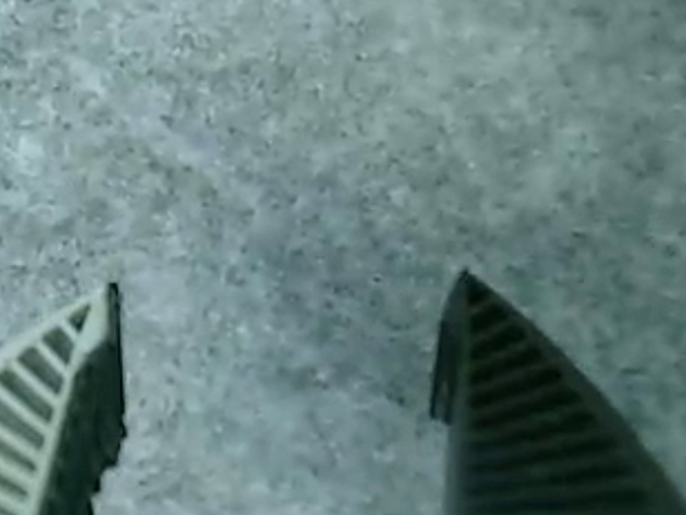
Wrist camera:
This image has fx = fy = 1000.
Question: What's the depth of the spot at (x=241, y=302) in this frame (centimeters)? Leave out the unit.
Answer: 15.4

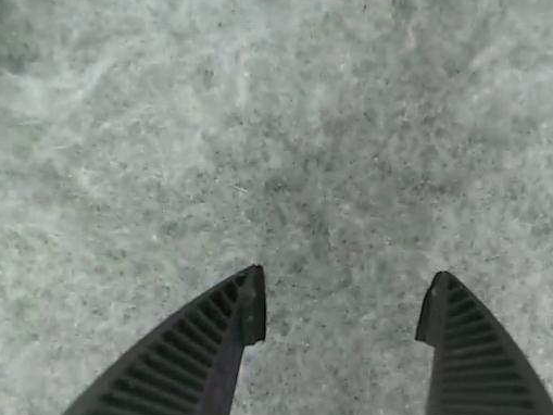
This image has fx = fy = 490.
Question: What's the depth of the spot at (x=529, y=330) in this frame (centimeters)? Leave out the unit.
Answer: 14.6

